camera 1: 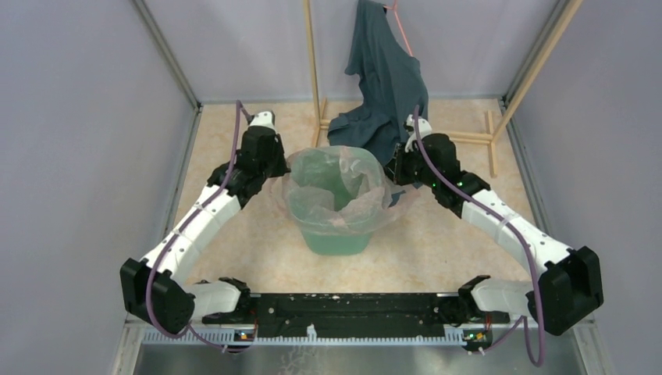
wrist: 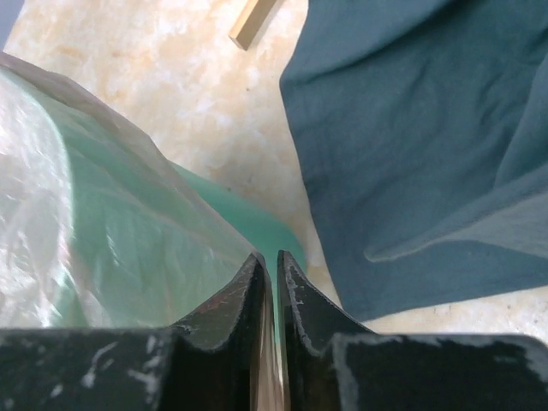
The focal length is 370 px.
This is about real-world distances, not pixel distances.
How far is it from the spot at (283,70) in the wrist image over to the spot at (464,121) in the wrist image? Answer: approximately 7 inches
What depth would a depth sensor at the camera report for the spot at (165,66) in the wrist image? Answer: approximately 18 inches
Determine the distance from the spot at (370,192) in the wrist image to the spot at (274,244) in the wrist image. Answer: approximately 4 inches
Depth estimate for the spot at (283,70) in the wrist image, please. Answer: approximately 15 inches
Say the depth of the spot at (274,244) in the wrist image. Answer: approximately 12 inches
